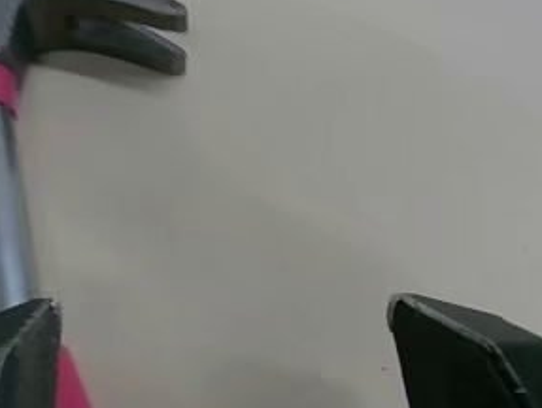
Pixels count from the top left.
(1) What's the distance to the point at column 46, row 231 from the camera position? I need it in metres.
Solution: Approx. 0.136 m.
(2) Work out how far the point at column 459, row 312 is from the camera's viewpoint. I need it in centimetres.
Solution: Approx. 8.8 cm.
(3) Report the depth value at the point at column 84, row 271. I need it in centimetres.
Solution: Approx. 13.1 cm.
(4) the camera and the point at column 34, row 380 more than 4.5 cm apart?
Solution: Yes.
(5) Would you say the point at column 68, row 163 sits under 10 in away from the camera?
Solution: Yes.
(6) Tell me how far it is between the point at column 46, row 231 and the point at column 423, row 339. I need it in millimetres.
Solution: Approx. 77 mm.
